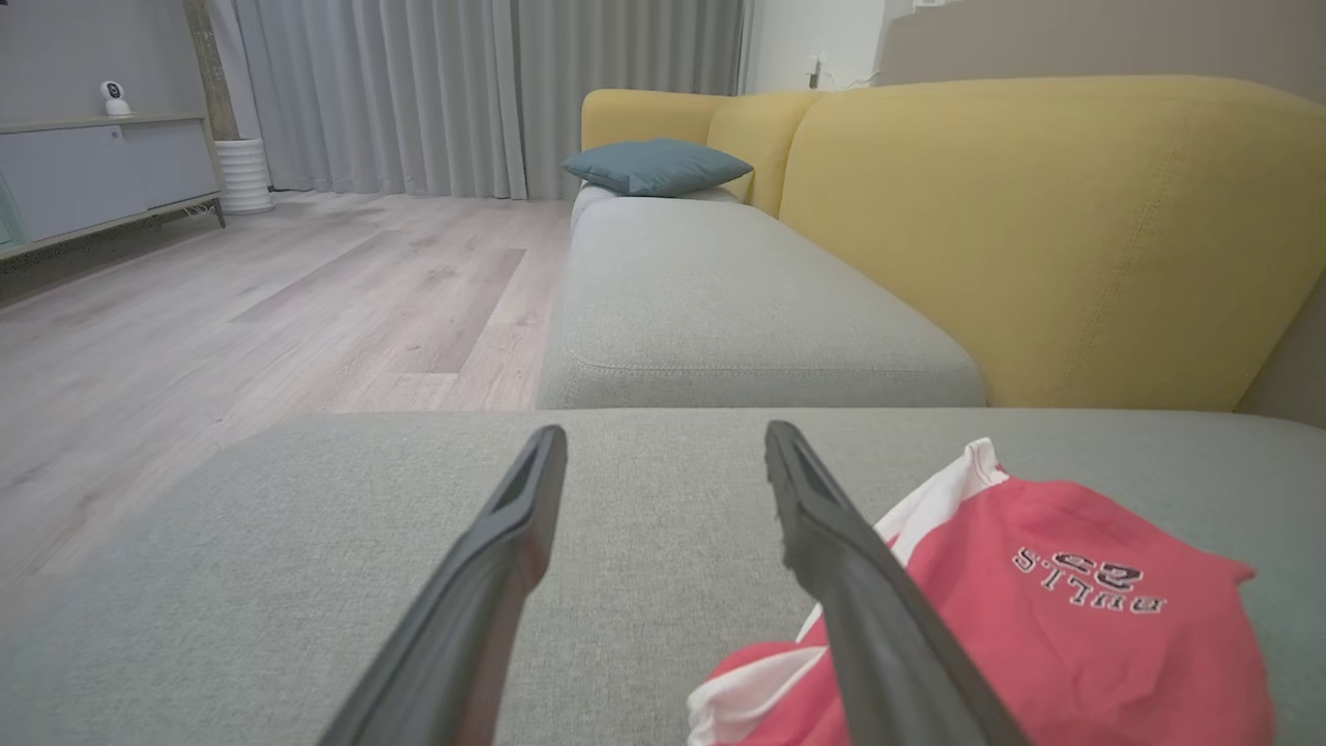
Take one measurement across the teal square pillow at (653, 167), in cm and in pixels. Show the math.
Actual span: about 64.9 cm
Edge pixels: (563, 167), (752, 167)
Span in pixels = 752 - 563 = 189 px
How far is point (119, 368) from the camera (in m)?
1.150
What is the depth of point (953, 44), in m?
1.207
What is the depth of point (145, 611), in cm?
23.2
